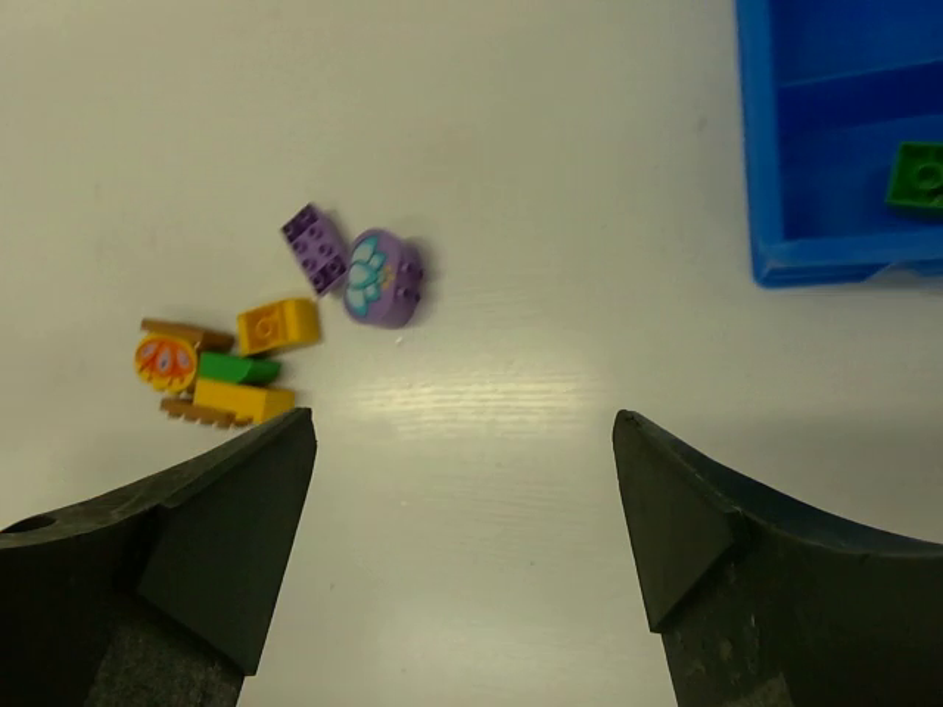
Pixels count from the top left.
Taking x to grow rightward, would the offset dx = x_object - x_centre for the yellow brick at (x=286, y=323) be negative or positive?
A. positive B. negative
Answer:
B
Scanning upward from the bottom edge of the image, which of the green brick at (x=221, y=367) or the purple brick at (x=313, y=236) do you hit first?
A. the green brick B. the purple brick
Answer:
A
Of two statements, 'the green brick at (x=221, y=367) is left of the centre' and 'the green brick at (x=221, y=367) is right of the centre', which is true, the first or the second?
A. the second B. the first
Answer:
B
